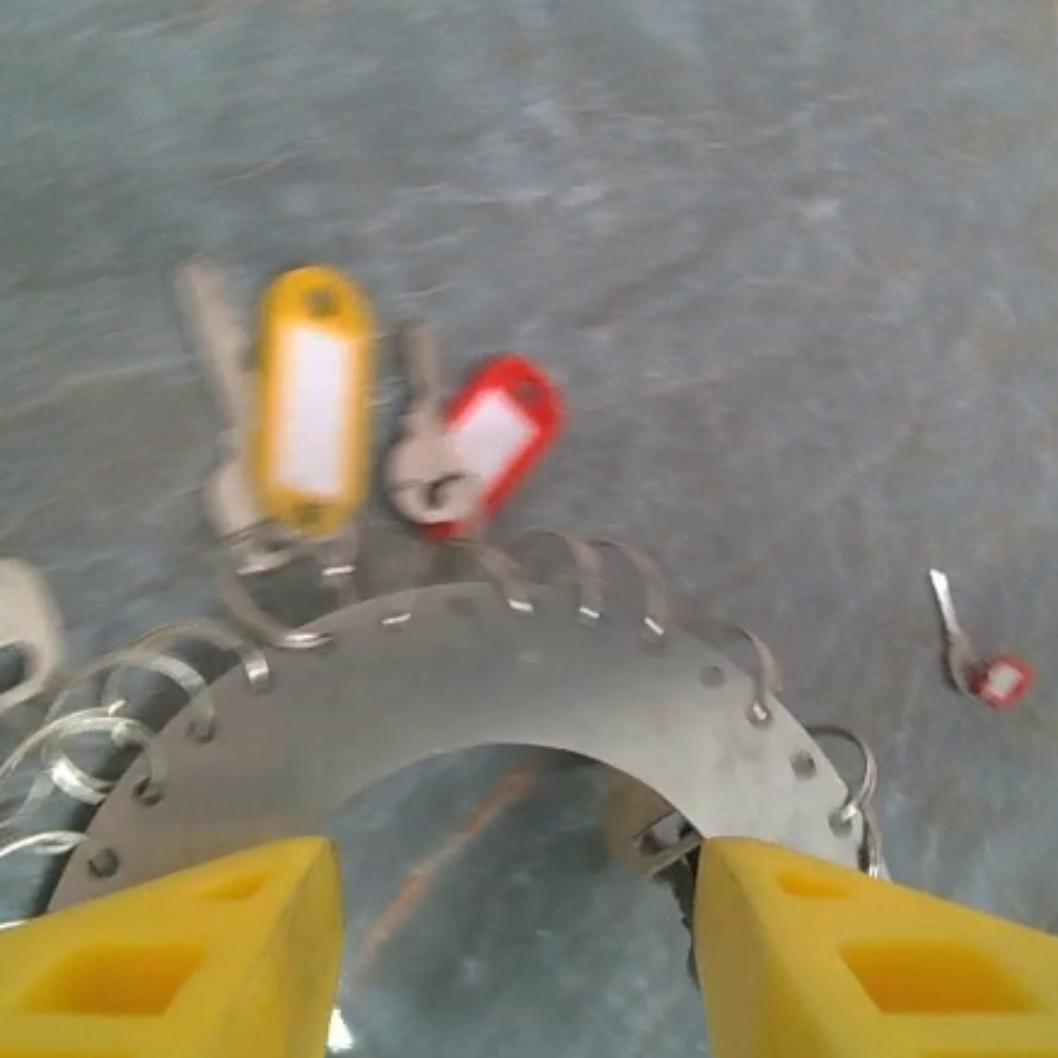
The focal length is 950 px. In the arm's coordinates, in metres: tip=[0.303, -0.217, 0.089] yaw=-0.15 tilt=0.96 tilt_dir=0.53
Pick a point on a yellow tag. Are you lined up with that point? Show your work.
Yellow tag: pixel (310, 448)
Spot straight below the gripper: (160, 792)
Offset right in the picture ≈ 0.027 m
Offset up in the picture ≈ 0.056 m
Picture right, in the arm's axes = (cos(yaw), sin(yaw)) = (cos(-0.15), sin(-0.15)) = (0.989, -0.149)
Picture up, in the arm's axes = (-sin(yaw), cos(yaw)) = (0.149, 0.989)
Move = offset right × picture right + offset up × picture up = 0.027 × (0.989, -0.149) + 0.056 × (0.149, 0.989) = (0.035, 0.051) m
New position = tip + move = (0.303, -0.217) + (0.035, 0.051) = (0.338, -0.166) m
Distance to move = √(0.035² + 0.051²) = 0.062 m
Lined up (within 0.02 m)? 0.062 ≥ 0.02, so no
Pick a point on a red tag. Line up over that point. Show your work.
Red tag: pixel (1003, 677)
Spot straight below the gripper: (160, 792)
Offset right in the picture ≈ 0.375 m
Offset up in the picture ≈ -0.003 m
Picture right, in the arm's axes = (cos(yaw), sin(yaw)) = (cos(-0.15), sin(-0.15)) = (0.989, -0.149)
Picture up, in the arm's axes = (-sin(yaw), cos(yaw)) = (0.149, 0.989)
Move = offset right × picture right + offset up × picture up = 0.375 × (0.989, -0.149) + (-0.003) × (0.149, 0.989) = (0.370, -0.059) m
New position = tip + move = (0.303, -0.217) + (0.370, -0.059) = (0.673, -0.276) m
Distance to move = √(0.370² + (-0.059)²) = 0.375 m
Lined up before the move (within 0.02 m)? 0.375 ≥ 0.02, so no
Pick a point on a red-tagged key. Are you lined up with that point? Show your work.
Red-tagged key: pixel (508, 411)
Spot straight below the gripper: (160, 792)
Offset right in the picture ≈ 0.077 m
Offset up in the picture ≈ 0.069 m
Picture right, in the arm's axes = (cos(yaw), sin(yaw)) = (cos(-0.15), sin(-0.15)) = (0.989, -0.149)
Picture up, in the arm's axes = (-sin(yaw), cos(yaw)) = (0.149, 0.989)
Move = offset right × picture right + offset up × picture up = 0.077 × (0.989, -0.149) + 0.069 × (0.149, 0.989) = (0.086, 0.057) m
New position = tip + move = (0.303, -0.217) + (0.086, 0.057) = (0.389, -0.160) m
Distance to move = √(0.086² + 0.057²) = 0.103 m
Lined up (within 0.02 m)? 0.103 ≥ 0.02, so no
